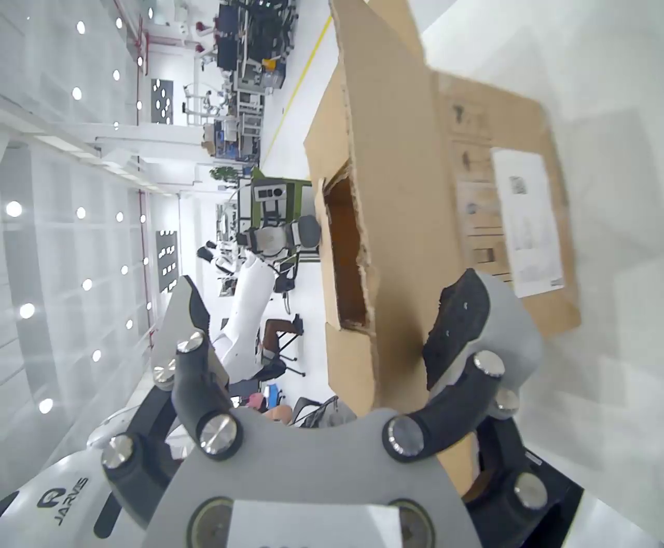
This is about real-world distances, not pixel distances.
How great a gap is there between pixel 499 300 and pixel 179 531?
96 millimetres

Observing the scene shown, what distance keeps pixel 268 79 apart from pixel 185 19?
9.205 ft

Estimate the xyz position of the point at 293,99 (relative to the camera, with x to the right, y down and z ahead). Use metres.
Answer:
(-0.422, -2.456, 3.547)

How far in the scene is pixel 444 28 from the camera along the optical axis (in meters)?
0.344

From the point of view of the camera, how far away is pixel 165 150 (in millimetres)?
5844

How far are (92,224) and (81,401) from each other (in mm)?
3408

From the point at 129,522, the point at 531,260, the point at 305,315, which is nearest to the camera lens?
the point at 531,260

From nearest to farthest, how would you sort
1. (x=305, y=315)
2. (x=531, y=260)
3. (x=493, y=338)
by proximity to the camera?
(x=493, y=338) → (x=531, y=260) → (x=305, y=315)

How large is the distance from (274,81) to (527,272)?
5.012 m

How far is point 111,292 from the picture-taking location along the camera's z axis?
5308 mm

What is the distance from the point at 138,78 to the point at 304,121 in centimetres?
552.5

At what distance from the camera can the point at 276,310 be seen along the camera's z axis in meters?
4.118

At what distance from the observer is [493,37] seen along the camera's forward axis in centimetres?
27.5

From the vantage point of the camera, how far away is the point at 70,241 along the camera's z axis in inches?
169.87

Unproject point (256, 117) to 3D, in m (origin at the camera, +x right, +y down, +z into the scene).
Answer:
(-1.421, -3.188, 5.171)

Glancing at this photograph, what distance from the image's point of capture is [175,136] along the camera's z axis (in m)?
5.684

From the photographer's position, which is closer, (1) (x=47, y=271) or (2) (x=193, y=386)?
(2) (x=193, y=386)

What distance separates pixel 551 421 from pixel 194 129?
7174 millimetres

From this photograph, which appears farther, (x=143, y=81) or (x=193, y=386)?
(x=143, y=81)

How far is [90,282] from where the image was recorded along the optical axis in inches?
185.30

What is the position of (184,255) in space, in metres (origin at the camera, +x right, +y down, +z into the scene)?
(-3.607, -0.283, 6.417)

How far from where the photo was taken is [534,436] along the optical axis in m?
0.271
